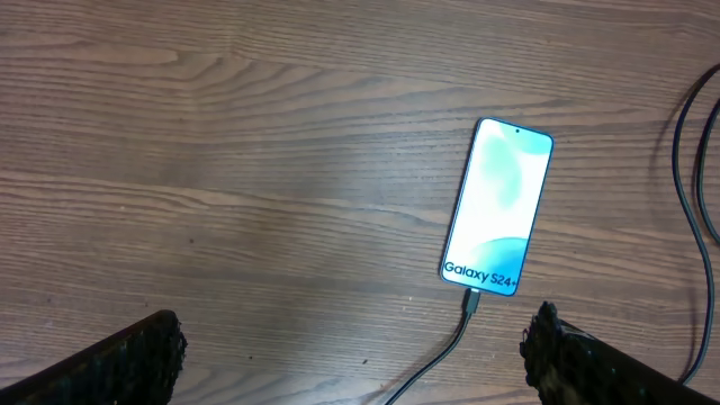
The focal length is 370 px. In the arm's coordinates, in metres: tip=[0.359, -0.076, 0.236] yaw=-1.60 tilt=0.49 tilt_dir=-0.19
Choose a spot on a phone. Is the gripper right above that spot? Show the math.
Phone: pixel (497, 207)
Where the gripper would land: (336, 247)
Offset right in the image ≈ 0.148 m
Offset up in the image ≈ 0.039 m
Image right, in the arm's axes = (cos(yaw), sin(yaw)) = (cos(-1.60), sin(-1.60)) = (-0.029, -1.000)
Image up, in the arm's axes = (-sin(yaw), cos(yaw)) = (1.000, -0.029)
Move = offset right × image right + offset up × image up = 0.148 × (-0.029, -1.000) + 0.039 × (1.000, -0.029) = (0.035, -0.149) m
Target = tip + move = (0.359, -0.076) + (0.035, -0.149) = (0.394, -0.225) m
Distance to move = √(0.035² + (-0.149)²) = 0.153 m
Lined up (within 0.02 m)? 0.153 ≥ 0.02, so no
